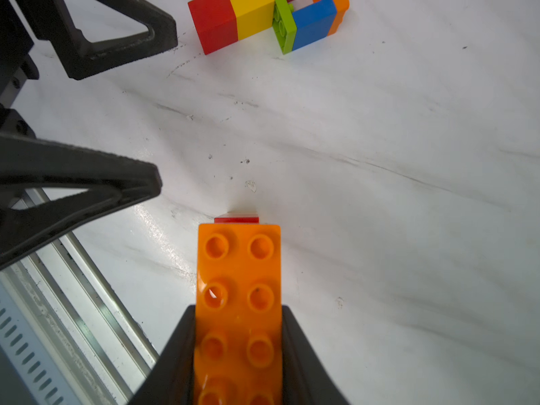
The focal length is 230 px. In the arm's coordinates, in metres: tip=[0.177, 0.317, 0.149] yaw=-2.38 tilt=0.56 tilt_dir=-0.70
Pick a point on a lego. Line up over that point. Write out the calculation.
Lego: pixel (239, 350)
Where the gripper would land: (238, 323)
Offset right in the image ≈ 0.001 m
Offset up in the image ≈ 0.000 m
Image right, in the arm's axes = (cos(yaw), sin(yaw)) = (cos(-2.38), sin(-2.38)) = (-0.724, -0.690)
Image up, in the arm's axes = (-sin(yaw), cos(yaw)) = (0.690, -0.724)
Move = offset right × image right + offset up × image up = 0.001 × (-0.724, -0.690) + 0.000 × (0.690, -0.724) = (-0.001, -0.001) m
Target = tip + move = (0.177, 0.317) + (-0.001, -0.001) = (0.176, 0.316) m
Length of the move = √((-0.001)² + (-0.001)²) = 0.001 m
Already lined up (within 0.02 m)? 0.001 < 0.02, so yes
